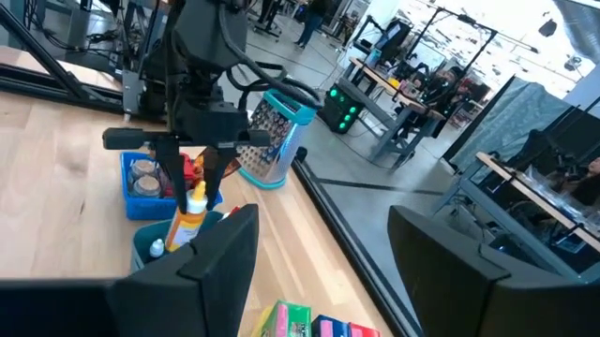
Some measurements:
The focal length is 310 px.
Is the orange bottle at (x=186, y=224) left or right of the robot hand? left
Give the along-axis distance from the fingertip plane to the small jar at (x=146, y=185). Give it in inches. 13 inches
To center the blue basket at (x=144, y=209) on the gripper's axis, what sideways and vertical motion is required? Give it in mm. left by 246 millimetres and down by 167 millimetres
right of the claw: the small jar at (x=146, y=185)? no
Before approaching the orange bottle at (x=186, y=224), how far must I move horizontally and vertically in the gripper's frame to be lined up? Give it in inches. left by 6 inches and down by 5 inches
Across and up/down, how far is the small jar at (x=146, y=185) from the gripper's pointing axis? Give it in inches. left by 10 inches and down by 5 inches
